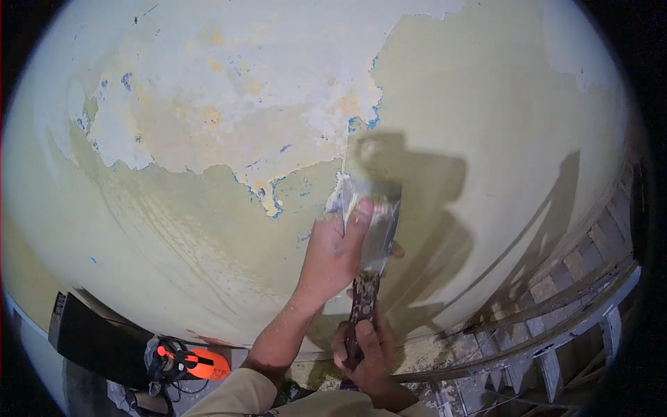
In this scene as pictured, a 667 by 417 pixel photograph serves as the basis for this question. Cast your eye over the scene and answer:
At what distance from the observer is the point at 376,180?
207 millimetres

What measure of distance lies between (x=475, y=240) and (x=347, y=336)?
0.30 metres

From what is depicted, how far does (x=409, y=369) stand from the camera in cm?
102.5

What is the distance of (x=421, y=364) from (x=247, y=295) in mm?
1353

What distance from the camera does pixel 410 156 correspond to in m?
0.19

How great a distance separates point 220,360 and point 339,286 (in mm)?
766

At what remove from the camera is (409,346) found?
112.8cm

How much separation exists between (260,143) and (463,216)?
29.3 cm

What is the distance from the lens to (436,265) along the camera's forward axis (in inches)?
14.40

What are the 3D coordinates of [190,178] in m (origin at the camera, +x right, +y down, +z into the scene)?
(-0.134, -0.033, 0.188)

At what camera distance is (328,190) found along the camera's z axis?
0.22m

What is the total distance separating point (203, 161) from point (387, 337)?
0.875ft

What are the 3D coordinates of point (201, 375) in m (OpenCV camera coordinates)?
(-0.450, 0.615, 0.521)

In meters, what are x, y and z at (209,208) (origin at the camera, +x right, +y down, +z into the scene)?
(-0.127, -0.003, 0.220)

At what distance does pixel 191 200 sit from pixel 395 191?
8.80 inches

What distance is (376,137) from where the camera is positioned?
179mm

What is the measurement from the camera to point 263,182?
0.665 feet

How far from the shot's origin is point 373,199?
8.25 inches
